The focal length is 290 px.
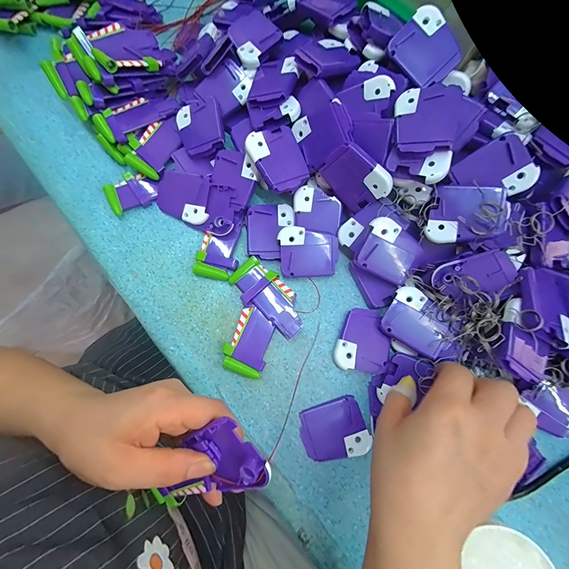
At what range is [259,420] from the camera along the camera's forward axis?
28.2 cm

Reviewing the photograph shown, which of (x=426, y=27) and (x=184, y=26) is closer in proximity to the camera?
(x=426, y=27)

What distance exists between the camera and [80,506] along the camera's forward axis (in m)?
0.200

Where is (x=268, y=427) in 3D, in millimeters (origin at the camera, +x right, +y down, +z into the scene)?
(-16, 137, 281)

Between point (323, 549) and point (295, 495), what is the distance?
0.160 ft

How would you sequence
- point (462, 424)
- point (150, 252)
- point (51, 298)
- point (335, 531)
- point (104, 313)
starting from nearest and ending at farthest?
point (462, 424) < point (335, 531) < point (150, 252) < point (51, 298) < point (104, 313)

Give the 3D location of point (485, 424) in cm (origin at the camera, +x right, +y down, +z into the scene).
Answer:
(13.0, 9.0, 19.1)

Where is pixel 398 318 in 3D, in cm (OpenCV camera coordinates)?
(11.2, 3.3, 28.7)

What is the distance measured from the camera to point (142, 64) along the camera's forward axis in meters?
0.307

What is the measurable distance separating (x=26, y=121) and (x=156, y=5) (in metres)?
0.222

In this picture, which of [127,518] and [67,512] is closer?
[67,512]

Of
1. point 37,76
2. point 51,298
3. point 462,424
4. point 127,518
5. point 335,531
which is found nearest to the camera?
point 462,424

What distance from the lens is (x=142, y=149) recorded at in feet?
1.041

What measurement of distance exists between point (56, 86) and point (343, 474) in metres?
0.503

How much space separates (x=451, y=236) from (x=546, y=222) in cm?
7.4

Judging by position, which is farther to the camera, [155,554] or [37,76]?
[37,76]

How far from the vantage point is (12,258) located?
745mm

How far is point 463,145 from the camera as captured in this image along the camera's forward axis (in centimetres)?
26.9

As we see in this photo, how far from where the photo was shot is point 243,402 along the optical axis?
285 millimetres

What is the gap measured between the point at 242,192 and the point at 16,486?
0.291 meters

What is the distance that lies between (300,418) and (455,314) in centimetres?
17.7

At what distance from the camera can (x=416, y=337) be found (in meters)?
0.279

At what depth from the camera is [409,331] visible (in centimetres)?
28.2
